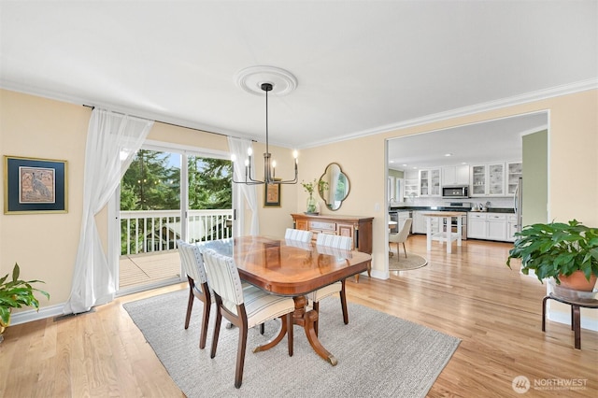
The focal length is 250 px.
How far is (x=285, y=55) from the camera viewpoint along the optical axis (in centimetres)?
200

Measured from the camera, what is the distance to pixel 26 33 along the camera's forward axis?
1.74 m

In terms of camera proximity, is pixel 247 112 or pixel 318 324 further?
pixel 247 112

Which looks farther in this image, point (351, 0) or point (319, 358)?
point (319, 358)

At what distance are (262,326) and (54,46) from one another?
284cm

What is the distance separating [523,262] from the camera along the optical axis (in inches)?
94.3

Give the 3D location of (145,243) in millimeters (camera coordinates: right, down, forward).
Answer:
(-2687, 776, 4430)

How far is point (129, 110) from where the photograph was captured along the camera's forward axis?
3.20 meters

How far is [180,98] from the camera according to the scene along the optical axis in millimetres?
2875

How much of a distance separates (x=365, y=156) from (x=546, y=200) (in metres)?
2.84

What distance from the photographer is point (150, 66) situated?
217 cm

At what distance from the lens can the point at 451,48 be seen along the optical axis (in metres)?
1.91

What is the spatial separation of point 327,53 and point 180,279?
367cm

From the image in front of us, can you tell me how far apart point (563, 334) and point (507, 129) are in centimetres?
316

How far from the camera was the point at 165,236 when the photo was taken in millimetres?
4562

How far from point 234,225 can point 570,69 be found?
4.47m

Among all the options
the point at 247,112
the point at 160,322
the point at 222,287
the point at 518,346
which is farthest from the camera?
the point at 247,112

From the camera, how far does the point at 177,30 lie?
5.62ft

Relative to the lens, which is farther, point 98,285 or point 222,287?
point 98,285

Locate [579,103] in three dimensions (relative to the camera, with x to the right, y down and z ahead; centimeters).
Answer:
(279, -95, 252)

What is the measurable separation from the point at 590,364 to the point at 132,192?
17.7ft

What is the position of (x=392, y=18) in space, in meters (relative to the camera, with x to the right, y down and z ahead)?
(0.59, -1.14, 1.60)

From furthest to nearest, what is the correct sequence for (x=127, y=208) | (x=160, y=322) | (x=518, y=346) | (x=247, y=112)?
(x=127, y=208), (x=247, y=112), (x=160, y=322), (x=518, y=346)
